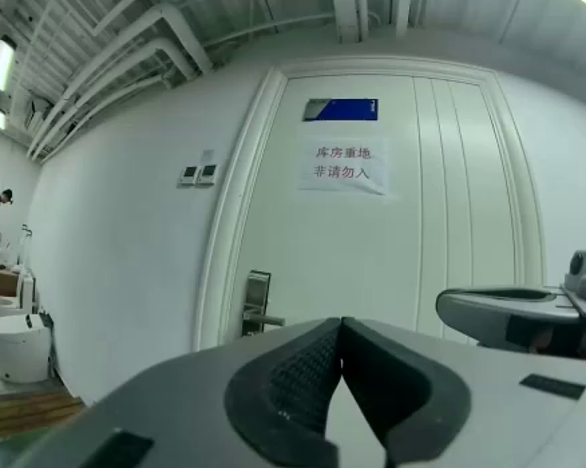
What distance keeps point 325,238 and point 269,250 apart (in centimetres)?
18.1

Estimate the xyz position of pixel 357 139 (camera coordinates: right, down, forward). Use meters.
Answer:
(0.214, -0.326, 0.623)

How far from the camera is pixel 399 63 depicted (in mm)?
628

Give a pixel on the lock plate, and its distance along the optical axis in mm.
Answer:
(254, 301), 608 mm

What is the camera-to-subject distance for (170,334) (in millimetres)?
698

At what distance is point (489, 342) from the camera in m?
0.083

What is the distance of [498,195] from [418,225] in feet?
1.006

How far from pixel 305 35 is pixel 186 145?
92.1cm

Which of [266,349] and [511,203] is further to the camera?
[511,203]

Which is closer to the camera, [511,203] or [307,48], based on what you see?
[511,203]

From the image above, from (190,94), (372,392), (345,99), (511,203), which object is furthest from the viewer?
(190,94)

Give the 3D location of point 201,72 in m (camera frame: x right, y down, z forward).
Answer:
(-0.649, -1.028, 1.081)

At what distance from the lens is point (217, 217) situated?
0.699 metres

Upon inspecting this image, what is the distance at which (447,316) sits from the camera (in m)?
0.115

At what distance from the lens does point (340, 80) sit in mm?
715

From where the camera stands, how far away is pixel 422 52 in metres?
0.607

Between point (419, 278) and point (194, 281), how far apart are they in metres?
0.728

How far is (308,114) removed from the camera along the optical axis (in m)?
0.716
